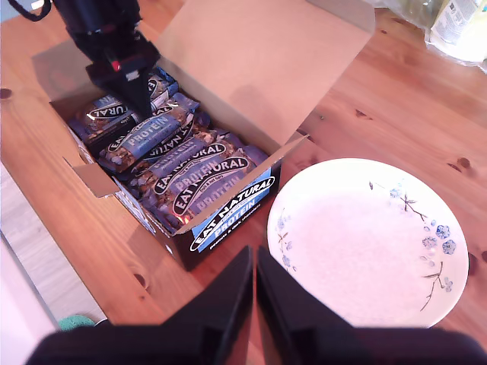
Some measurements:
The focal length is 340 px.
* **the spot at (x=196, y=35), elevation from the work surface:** 11.1 cm
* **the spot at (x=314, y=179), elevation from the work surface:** 2.8 cm
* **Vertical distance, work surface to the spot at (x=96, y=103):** 6.5 cm
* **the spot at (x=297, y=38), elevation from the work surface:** 13.6 cm
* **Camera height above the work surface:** 35.1 cm
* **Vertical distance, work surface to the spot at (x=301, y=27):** 14.2 cm
